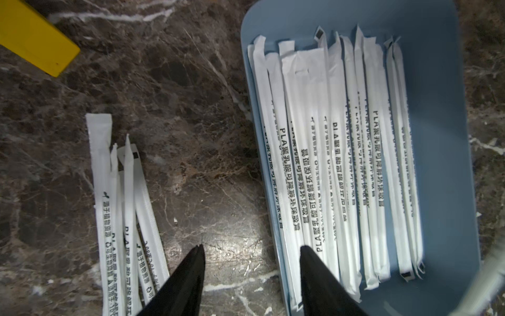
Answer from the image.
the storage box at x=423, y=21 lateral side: Right
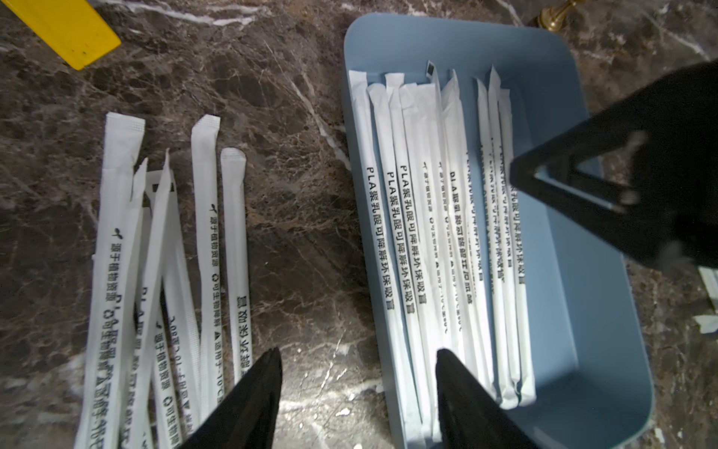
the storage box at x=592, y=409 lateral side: Right
